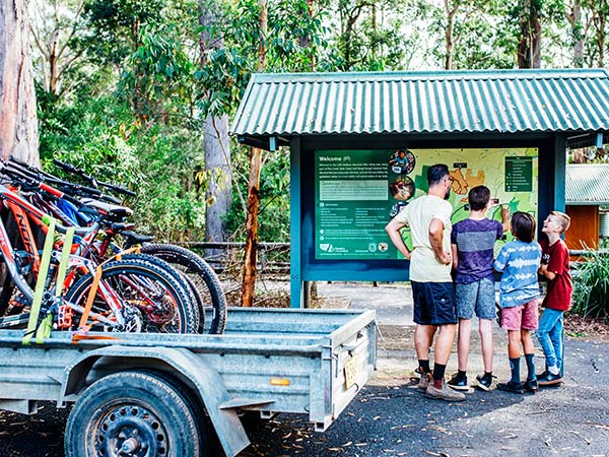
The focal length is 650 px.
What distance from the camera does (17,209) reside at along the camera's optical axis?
4501mm

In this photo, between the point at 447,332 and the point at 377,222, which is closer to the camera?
the point at 447,332

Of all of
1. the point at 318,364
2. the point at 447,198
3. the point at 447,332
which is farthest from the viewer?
the point at 447,198

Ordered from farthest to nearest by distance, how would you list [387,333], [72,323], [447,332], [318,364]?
[387,333] → [447,332] → [72,323] → [318,364]

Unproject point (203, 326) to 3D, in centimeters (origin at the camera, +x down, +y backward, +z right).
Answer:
(68, -451, -70)

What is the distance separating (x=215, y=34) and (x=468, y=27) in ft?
69.4

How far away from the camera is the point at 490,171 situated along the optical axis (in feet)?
23.6

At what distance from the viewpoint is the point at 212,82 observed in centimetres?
933

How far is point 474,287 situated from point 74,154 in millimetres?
8887

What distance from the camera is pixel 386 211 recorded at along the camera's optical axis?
7.25 metres

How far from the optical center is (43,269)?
394 centimetres

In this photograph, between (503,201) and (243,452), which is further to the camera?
(503,201)

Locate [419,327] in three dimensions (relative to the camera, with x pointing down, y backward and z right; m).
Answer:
(0.89, -5.85, 1.04)

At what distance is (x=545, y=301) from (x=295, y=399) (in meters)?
3.43

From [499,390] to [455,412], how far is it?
879 mm

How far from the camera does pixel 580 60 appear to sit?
2750 cm

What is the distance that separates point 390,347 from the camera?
801 cm

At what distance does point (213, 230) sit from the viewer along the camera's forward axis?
18891 mm

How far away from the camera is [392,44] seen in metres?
21.4

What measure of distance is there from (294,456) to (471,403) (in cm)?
195

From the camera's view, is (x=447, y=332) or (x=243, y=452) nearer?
(x=243, y=452)

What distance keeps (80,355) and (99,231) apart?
1.57 metres

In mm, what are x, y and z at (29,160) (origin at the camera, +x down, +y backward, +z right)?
(-715, -6989, -2909)
